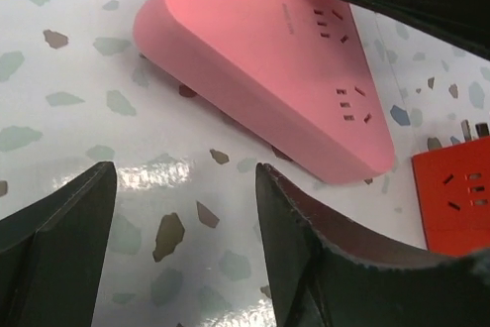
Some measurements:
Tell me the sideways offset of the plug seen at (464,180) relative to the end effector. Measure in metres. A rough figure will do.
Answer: Right by 0.14 metres.
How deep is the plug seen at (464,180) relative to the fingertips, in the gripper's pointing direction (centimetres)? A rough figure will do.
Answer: 2 centimetres.
